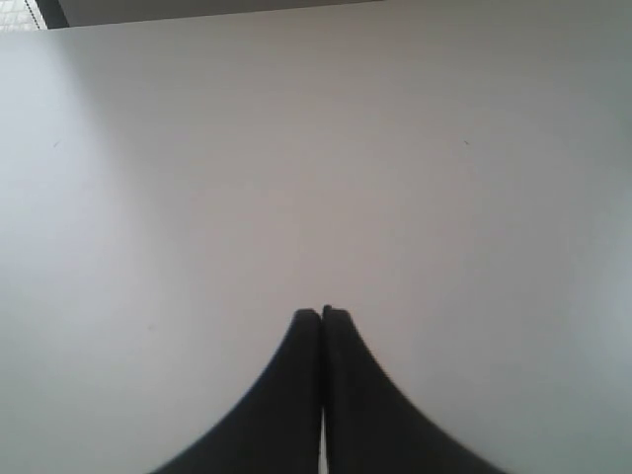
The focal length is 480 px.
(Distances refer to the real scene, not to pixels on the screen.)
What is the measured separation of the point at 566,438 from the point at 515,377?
0.106ft

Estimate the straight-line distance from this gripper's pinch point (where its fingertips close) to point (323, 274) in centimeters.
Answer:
17.7

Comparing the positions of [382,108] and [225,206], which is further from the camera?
[382,108]

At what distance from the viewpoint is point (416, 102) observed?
17.88 inches

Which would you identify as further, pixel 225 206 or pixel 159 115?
pixel 159 115

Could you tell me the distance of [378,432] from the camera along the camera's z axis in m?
0.068

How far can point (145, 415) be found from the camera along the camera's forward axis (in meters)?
0.234

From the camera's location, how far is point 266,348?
0.258 m

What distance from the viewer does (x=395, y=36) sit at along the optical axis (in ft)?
1.897

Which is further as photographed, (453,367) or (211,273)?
(211,273)

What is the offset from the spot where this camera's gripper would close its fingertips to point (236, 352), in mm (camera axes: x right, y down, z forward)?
(-43, 41, 138)

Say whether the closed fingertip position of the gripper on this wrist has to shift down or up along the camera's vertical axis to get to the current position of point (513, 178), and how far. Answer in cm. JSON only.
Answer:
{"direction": "up", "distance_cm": 5.9}

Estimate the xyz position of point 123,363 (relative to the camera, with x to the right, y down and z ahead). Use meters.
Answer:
(-0.100, 0.078, 0.257)

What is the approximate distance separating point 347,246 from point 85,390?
166 millimetres

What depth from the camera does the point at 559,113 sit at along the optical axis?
1.376 feet

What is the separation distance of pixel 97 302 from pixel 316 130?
0.228 m

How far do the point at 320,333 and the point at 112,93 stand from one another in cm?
48.7

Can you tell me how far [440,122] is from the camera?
0.422 meters

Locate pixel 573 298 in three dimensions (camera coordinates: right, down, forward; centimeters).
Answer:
(14.2, 4.6, 26.9)

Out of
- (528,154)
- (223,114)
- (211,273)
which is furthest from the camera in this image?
(223,114)

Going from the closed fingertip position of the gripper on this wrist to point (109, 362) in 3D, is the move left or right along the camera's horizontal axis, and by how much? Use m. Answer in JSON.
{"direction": "left", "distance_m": 0.109}

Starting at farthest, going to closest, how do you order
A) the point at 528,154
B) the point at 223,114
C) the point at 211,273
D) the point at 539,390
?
the point at 223,114 > the point at 528,154 > the point at 211,273 > the point at 539,390

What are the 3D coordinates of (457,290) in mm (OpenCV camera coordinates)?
(82, 43, 278)

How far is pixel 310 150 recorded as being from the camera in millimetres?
405

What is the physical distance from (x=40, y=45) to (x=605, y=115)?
0.650 meters

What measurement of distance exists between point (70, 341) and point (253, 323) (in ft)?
0.330

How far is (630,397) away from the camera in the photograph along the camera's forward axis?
22.4cm
